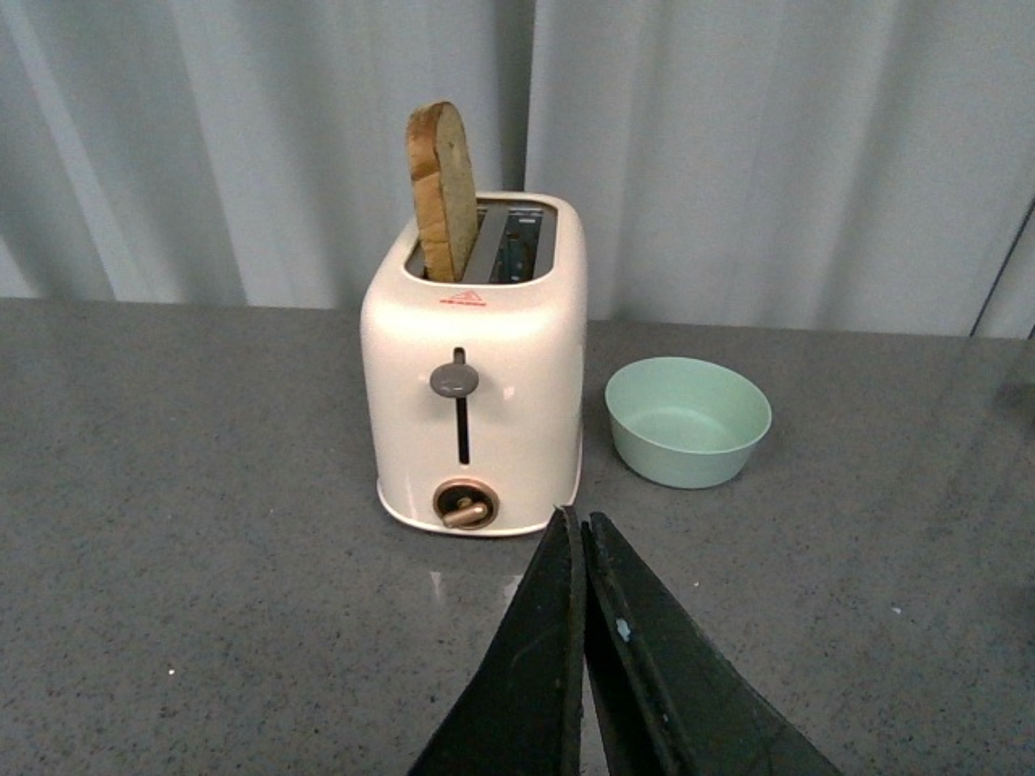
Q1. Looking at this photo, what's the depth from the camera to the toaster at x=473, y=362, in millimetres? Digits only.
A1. 327

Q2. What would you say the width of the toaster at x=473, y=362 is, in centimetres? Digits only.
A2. 12.1

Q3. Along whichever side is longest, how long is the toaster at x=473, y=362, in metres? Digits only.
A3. 0.176

